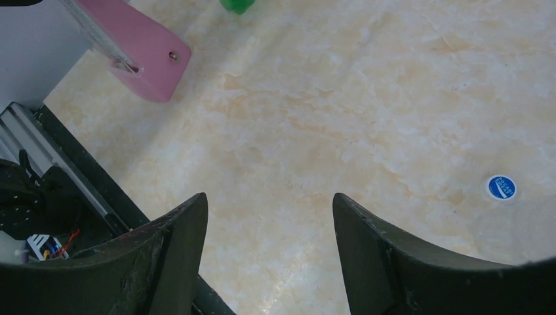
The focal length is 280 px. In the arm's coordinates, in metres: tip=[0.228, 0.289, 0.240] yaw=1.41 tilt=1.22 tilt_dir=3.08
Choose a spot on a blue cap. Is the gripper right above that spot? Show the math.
Blue cap: pixel (502, 188)
Where the gripper would land: (317, 235)
Gap right in the picture: about 0.207 m
Gap up in the picture: about 0.045 m
Picture right, in the arm's axes = (cos(yaw), sin(yaw)) = (cos(1.41), sin(1.41)) = (0.160, 0.987)
Picture up, in the arm's axes = (-sin(yaw), cos(yaw)) = (-0.987, 0.160)
Move = gap right * picture right + gap up * picture up = 0.207 * (0.160, 0.987) + 0.045 * (-0.987, 0.160) = (-0.011, 0.212) m
New position = tip + move = (0.228, 0.289) + (-0.011, 0.212) = (0.217, 0.501) m
Length of the move = sqrt((-0.011)^2 + 0.212^2) = 0.212 m
Lined up (within 0.02 m)? 0.212 >= 0.02, so no
